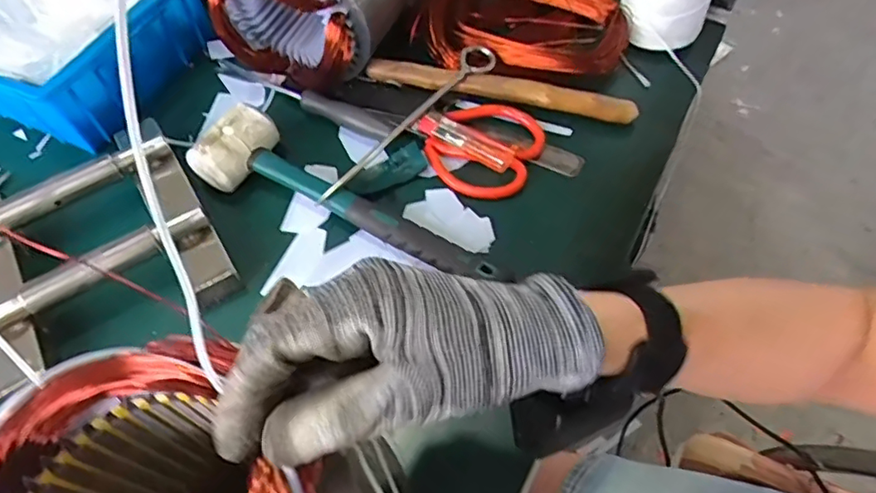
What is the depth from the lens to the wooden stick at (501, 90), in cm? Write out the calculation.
Edges: (368, 65), (639, 113)
Actual size parallel to the image plane ~ 25.1 cm
Apparent size = sqrt((639 - 368)**2 + (113 - 65)**2) = 275 px
Focal length ~ 570 px
Depth = focal length * actual size / apparent size = 570 * 25.1 / 275 = 52.0 cm
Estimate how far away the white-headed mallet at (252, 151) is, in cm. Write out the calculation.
Edges: (232, 106), (498, 280)
Actual size parallel to the image plane ~ 25.4 cm
Apparent size = sqrt((498 - 232)**2 + (280 - 106)**2) = 318 px
Depth = focal length * actual size / apparent size = 570 * 25.4 / 318 = 45.5 cm
